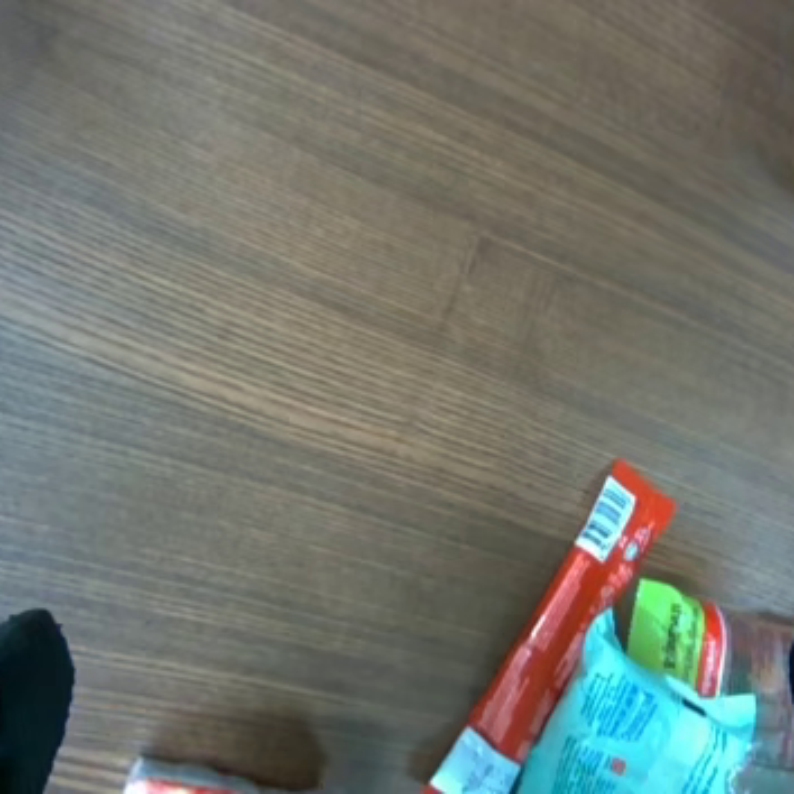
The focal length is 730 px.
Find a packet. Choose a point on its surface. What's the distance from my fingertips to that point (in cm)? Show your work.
Where the fingertips would meet: pixel (426, 649), depth ~ 9.5 cm
Packet: pixel (629, 514), depth ~ 30.7 cm
Ahead = object depth - fingertip depth = 30.7 - 9.5 = 21.2 cm
Right of the fingertips ~ 8.3 cm
Down from the fingertips ~ 1.8 cm
Total distance = sqrt(ahead**2 + right**2 + down**2) = sqrt(21.2**2 + 8.3**2 + 1.8**2) = 22.8 cm
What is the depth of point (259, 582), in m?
0.258
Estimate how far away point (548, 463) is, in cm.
29.8
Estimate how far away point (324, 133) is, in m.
0.271
